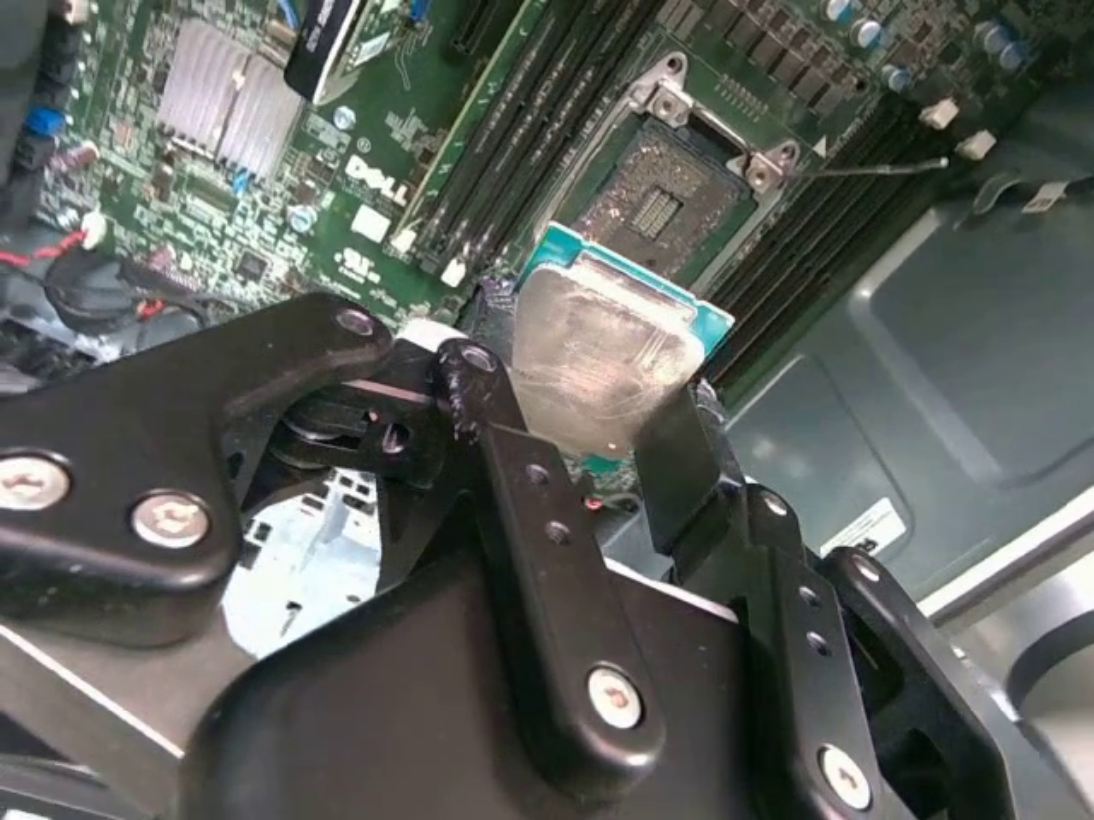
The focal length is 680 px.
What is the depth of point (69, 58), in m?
0.24
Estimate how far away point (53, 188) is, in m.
0.27
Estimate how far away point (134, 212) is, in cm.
27.9
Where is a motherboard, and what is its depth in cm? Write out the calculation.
Position in the image: (378, 152)
Endpoints: (45, 188), (930, 188)
Size in the image = 930 - 45 = 885 px
Physical size: about 35.7 cm
Depth = focal length * physical size / size in the image = 680 * 35.7 / 885 = 27.4 cm
